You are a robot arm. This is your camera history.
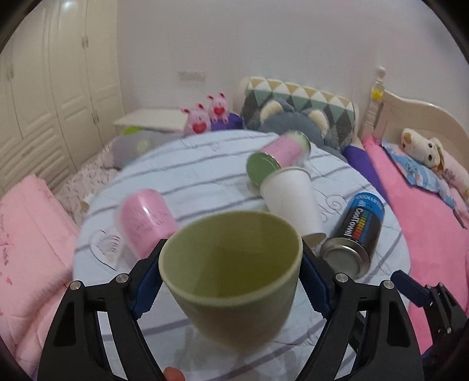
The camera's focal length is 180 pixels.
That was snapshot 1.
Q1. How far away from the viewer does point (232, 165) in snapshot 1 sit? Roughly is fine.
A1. approximately 32 cm

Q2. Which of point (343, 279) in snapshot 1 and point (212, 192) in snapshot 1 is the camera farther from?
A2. point (212, 192) in snapshot 1

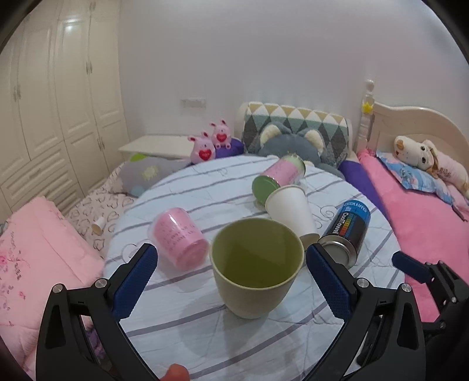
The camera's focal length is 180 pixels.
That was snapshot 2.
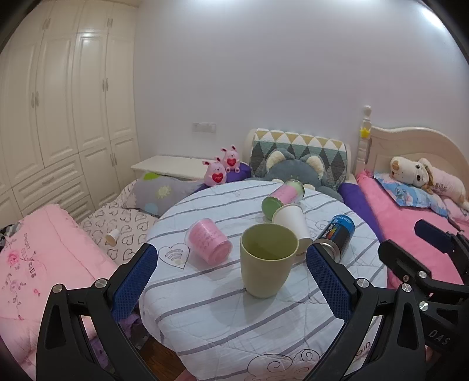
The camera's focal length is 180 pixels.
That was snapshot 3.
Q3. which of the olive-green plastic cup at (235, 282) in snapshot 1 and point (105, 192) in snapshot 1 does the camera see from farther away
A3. point (105, 192) in snapshot 1

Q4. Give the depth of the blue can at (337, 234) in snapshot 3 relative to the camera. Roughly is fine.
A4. approximately 28 cm

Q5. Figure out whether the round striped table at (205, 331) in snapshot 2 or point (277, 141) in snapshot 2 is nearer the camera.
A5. the round striped table at (205, 331) in snapshot 2

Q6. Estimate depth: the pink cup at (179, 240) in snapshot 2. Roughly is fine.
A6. approximately 20 cm

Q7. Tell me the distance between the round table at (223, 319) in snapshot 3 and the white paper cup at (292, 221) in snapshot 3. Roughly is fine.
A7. approximately 22 cm

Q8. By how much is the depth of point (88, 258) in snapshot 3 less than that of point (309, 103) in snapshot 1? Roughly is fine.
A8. 31 cm

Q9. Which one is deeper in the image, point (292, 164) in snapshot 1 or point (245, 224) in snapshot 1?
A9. point (292, 164) in snapshot 1

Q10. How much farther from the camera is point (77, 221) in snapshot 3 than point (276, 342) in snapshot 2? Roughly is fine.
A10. 112 cm

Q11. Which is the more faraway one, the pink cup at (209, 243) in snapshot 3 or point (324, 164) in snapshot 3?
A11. point (324, 164) in snapshot 3

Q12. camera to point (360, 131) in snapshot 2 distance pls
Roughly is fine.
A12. approximately 91 cm

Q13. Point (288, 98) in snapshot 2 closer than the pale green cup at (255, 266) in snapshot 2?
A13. no

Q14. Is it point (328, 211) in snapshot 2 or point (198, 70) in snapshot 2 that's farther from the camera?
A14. point (198, 70) in snapshot 2

